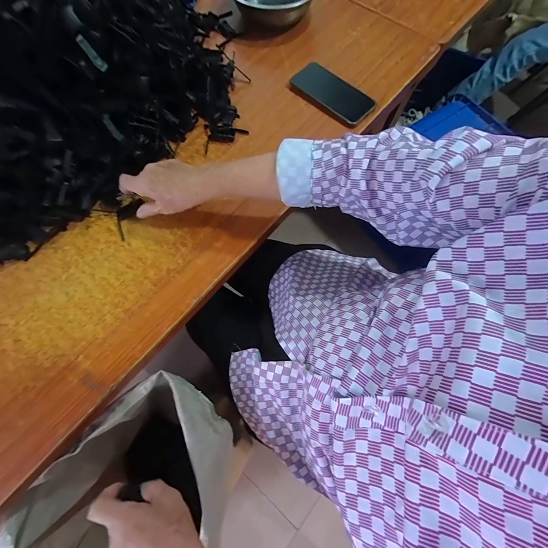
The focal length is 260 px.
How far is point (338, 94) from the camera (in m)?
0.503
